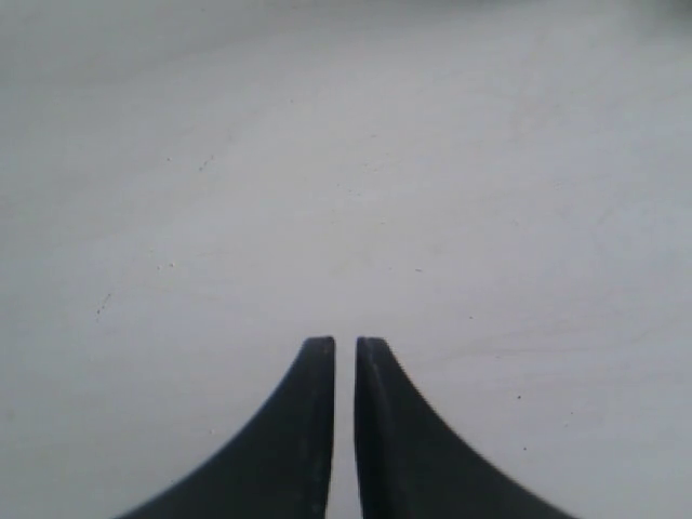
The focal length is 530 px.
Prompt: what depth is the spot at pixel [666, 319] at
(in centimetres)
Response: Maybe 28.9 cm.

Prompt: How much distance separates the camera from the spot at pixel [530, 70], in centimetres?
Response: Around 29.3 cm.

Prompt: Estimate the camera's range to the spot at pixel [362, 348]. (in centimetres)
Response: I'd say 11.0 cm.

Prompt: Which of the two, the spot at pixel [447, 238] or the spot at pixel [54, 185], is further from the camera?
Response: That would be the spot at pixel [54, 185].

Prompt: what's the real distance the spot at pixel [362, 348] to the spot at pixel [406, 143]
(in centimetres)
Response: Somewhere around 21.8 cm.

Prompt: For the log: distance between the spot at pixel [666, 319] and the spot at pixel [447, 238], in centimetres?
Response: 12.3 cm or so.

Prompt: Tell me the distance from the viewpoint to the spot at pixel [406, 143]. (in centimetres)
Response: Maybe 31.0 cm.

